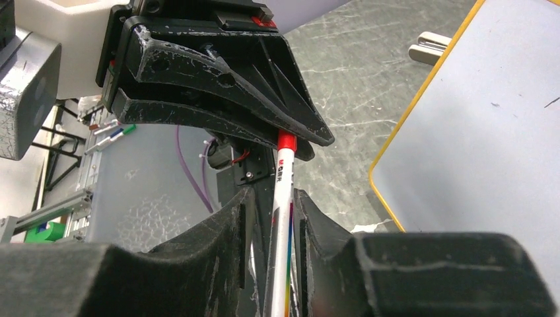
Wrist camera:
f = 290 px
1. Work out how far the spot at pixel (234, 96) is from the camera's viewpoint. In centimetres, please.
15.6 centimetres.
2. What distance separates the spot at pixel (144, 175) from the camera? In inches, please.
26.8 inches.
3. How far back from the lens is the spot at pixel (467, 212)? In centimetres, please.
28.8 centimetres.
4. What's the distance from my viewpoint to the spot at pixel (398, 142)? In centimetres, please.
35.8 centimetres.
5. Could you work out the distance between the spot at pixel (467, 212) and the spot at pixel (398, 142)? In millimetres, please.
112 millimetres.
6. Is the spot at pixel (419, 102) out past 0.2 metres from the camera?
Yes.
